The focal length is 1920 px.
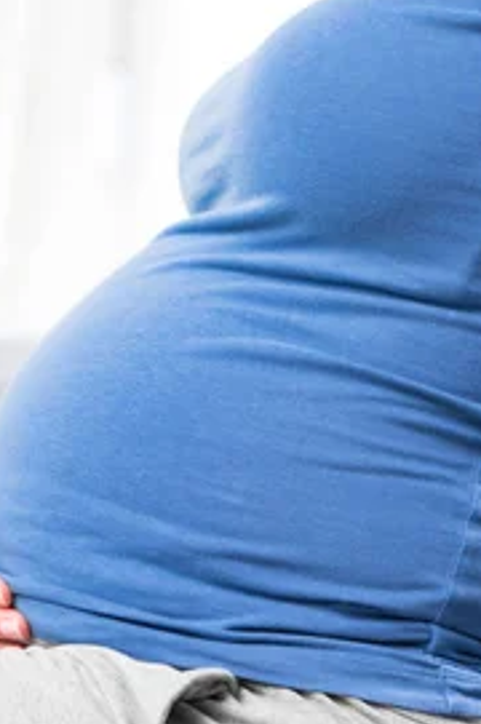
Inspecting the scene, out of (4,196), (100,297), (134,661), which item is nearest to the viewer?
(134,661)

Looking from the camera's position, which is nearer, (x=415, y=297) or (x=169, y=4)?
(x=415, y=297)

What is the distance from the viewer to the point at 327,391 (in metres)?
0.92

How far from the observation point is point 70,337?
1.05 m

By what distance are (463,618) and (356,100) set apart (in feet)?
0.85

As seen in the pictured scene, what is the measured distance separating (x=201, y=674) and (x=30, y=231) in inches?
112

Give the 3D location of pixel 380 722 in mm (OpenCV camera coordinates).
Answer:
(66, 169, 890)

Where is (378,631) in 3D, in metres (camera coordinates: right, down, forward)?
(0.07, 0.13, 0.92)

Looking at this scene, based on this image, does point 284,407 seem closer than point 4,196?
Yes

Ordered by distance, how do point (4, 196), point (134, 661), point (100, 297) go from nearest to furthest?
point (134, 661), point (100, 297), point (4, 196)

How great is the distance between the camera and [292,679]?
0.90 meters

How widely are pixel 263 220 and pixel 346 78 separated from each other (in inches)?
3.3

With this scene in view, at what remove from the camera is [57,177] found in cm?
368

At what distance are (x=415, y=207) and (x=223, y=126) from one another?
0.50 ft

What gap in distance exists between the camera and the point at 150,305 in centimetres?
100

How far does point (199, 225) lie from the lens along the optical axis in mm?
1026

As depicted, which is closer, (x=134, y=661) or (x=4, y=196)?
(x=134, y=661)

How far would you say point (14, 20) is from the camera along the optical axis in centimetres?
359

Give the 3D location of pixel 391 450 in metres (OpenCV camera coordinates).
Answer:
(0.07, 0.04, 0.92)

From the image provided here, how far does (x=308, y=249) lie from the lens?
96cm

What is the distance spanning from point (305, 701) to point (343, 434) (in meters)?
0.13

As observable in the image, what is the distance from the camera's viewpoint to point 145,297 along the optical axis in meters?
1.01

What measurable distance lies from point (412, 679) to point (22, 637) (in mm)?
207
